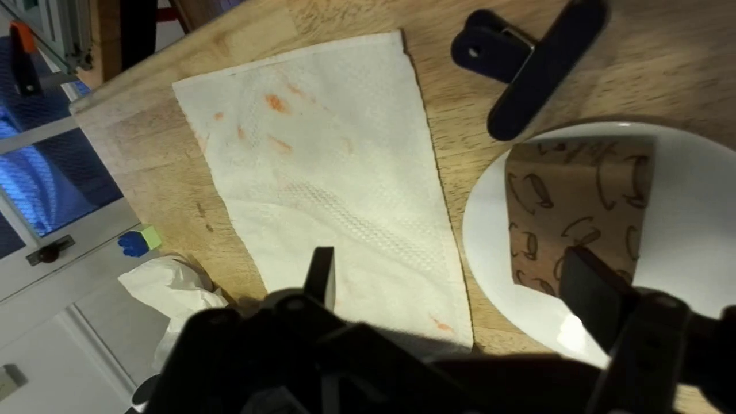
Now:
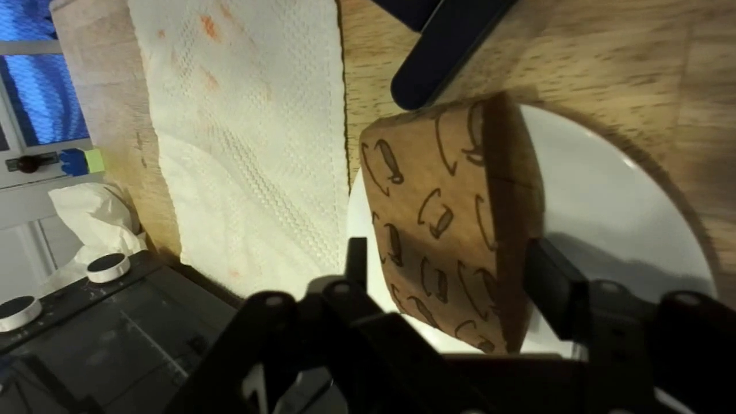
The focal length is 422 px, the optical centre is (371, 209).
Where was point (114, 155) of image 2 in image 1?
[171, 228]
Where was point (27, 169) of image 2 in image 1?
[48, 259]
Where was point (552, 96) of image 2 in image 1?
[630, 107]
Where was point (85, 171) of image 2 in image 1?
[146, 249]
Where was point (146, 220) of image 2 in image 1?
[219, 277]
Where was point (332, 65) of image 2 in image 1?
[415, 115]
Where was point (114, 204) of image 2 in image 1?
[184, 272]
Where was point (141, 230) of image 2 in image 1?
[215, 287]
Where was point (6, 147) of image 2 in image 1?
[22, 244]
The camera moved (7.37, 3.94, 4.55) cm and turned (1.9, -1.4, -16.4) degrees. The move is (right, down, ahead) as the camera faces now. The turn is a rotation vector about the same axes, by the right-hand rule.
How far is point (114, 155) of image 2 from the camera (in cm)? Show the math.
In image 1: (171, 228)
Lens distortion: small
With the camera's turn undone = (171, 228) rotated by (-1.9, 1.4, 16.4) degrees = (184, 186)
Disparity in x = 184 - 114 = 70 px
Pixels from centre = 184 - 371 = -187 px
Depth = (focal length * move right - pixels from centre * move ahead) / disparity = (422 * 7.37 - (-187) * 4.55) / 70 = (3110.14 - (-850.85)) / 70 = 3960.99 / 70 = 56.6 cm
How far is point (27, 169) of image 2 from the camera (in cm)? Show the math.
In image 1: (48, 259)
Lens distortion: small
With the camera's turn undone = (48, 259) rotated by (-1.9, 1.4, 16.4) degrees = (61, 182)
Disparity in x = 61 - 27 = 34 px
Pixels from centre = 61 - 371 = -310 px
Depth = (focal length * move right - pixels from centre * move ahead) / disparity = (422 * 7.37 - (-310) * 4.55) / 34 = (3110.14 - (-1410.5)) / 34 = 4520.64 / 34 = 133.0 cm
